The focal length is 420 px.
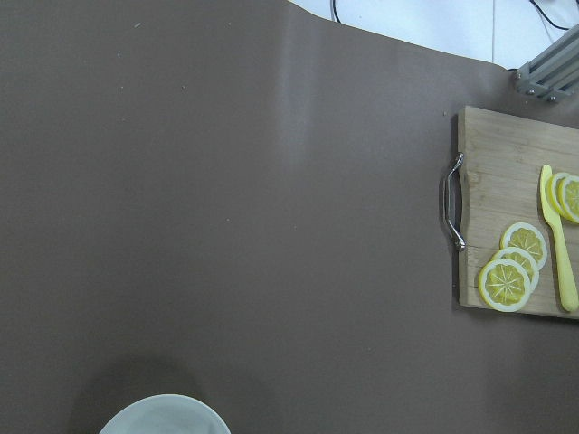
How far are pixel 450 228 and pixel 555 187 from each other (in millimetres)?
141

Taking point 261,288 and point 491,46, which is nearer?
point 261,288

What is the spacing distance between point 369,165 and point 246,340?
0.236 meters

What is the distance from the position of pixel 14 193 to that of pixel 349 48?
400mm

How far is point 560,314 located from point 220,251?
384 millimetres

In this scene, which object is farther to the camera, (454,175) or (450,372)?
(454,175)

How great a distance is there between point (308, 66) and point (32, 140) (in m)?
0.306

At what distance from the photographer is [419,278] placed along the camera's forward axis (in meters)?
0.464

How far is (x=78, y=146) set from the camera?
0.422 m

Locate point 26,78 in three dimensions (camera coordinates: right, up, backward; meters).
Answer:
(-0.268, 0.144, -0.427)

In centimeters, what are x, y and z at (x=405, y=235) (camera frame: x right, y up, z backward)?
(13.0, -1.8, -47.3)

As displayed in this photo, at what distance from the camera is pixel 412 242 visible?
472 millimetres

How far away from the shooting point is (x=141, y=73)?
1.489 ft

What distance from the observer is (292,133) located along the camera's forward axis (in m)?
0.474

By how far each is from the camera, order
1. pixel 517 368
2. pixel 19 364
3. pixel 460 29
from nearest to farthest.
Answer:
pixel 19 364, pixel 517 368, pixel 460 29

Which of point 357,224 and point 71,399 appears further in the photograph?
point 357,224

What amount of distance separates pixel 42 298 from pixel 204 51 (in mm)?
308

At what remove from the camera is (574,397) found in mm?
469

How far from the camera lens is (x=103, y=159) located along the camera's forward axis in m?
0.424

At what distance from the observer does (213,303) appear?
0.414 metres

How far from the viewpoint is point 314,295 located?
1.431 ft

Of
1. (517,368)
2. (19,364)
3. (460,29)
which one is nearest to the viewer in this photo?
(19,364)

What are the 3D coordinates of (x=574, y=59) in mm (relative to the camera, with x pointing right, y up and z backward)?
(328, 185, -482)
